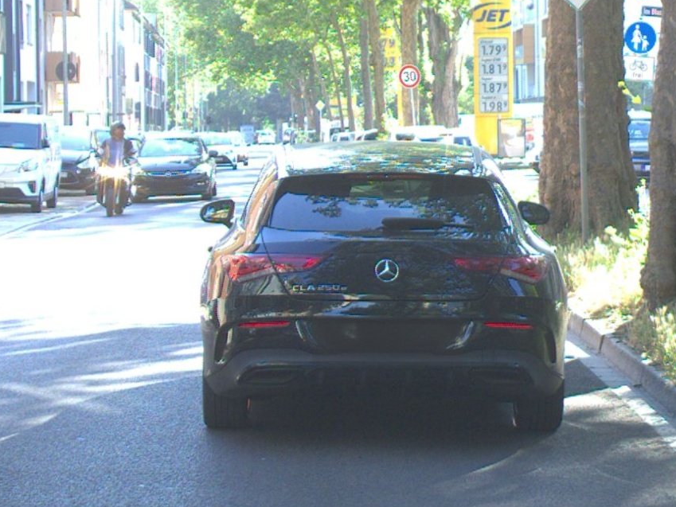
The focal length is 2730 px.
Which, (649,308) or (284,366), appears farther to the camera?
(649,308)

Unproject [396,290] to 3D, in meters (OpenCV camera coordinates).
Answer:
(0.27, 0.17, 12.26)

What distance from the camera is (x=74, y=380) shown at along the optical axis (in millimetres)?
16287

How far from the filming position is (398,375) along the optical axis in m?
12.3

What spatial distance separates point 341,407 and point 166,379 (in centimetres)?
353

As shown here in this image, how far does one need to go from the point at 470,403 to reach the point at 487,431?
928mm

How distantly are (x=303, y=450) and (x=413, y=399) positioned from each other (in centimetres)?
56

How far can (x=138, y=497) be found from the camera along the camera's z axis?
441 inches

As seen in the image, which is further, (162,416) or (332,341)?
(162,416)

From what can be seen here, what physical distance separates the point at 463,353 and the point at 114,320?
380 inches

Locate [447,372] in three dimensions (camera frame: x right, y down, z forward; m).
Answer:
(0.49, 0.53, 12.29)

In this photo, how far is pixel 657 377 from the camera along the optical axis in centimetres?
1631

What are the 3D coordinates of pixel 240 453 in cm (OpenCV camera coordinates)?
(-45, 91, 1256)

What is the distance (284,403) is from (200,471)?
65cm

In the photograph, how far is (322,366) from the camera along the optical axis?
1230 cm

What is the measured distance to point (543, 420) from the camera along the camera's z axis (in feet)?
42.8

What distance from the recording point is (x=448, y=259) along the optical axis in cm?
1230

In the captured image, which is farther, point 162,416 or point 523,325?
point 162,416

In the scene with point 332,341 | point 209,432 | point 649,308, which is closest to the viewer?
point 332,341

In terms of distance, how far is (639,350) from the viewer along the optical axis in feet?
57.2

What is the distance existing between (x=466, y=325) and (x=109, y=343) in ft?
23.1

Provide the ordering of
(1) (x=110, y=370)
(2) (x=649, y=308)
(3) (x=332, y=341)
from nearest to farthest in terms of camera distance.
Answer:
1. (3) (x=332, y=341)
2. (1) (x=110, y=370)
3. (2) (x=649, y=308)

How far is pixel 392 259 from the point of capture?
12375 mm
